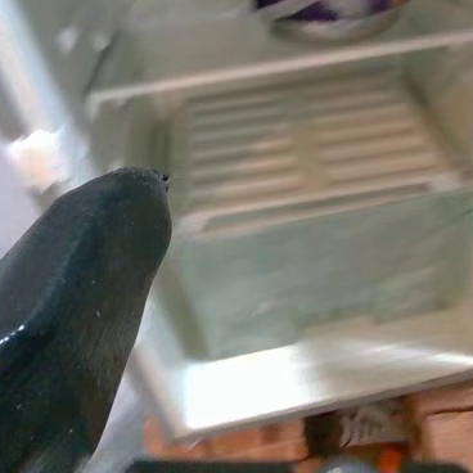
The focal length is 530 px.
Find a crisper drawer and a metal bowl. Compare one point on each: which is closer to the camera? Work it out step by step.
Crisper drawer: pixel (325, 208), depth ≈ 56.8 cm
Metal bowl: pixel (345, 30), depth ≈ 46.8 cm
Compare the depths: 46.8 < 56.8
Answer: metal bowl
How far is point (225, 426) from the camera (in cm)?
63.3
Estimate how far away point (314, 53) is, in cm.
47.1
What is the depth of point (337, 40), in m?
0.472
